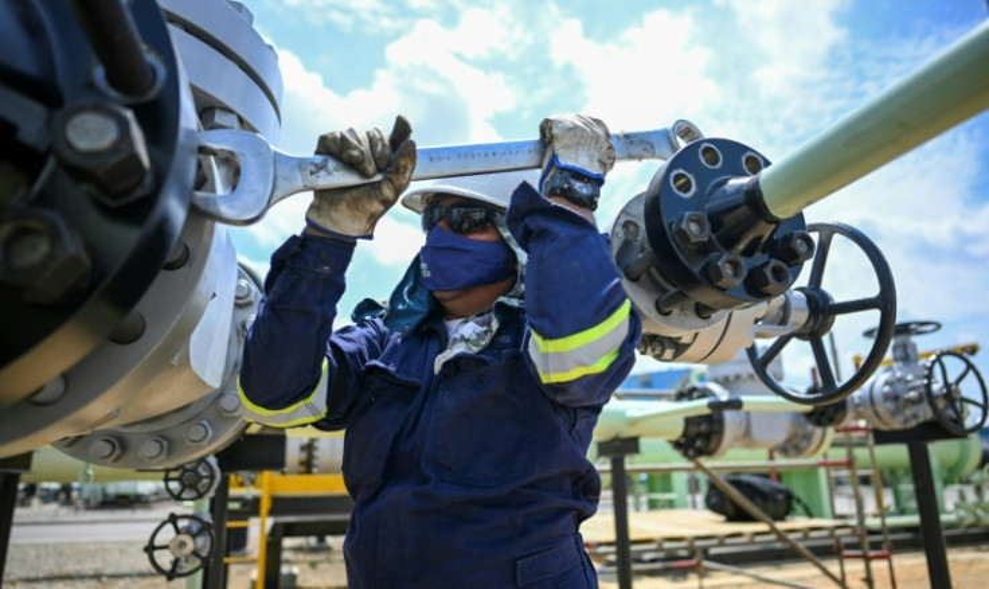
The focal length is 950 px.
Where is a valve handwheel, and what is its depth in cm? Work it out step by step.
Pixel: (827, 322)
Edge pixels: (800, 402), (868, 238)
Span in the image = √((868 - 800)² + (402 - 238)²) = 178 px
True span ≈ 37.2 cm
Depth = focal length × true span / span in the image = 950 × 37.2 / 178 = 198.5 cm
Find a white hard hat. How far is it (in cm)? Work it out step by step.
Pixel: (469, 188)
Edge pixels: (402, 197), (538, 180)
Span in the image = √((538 - 402)² + (197 - 180)²) = 137 px
True span ≈ 25.4 cm
Depth = focal length × true span / span in the image = 950 × 25.4 / 137 = 176.1 cm
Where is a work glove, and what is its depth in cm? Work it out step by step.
Pixel: (367, 163)
Edge pixels: (327, 233), (405, 117)
Span in the image = √((405 - 327)² + (233 - 117)²) = 140 px
True span ≈ 20.6 cm
Depth = focal length × true span / span in the image = 950 × 20.6 / 140 = 139.8 cm
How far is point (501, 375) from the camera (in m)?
1.550
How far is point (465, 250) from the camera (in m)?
1.708
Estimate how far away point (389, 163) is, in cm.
138.4
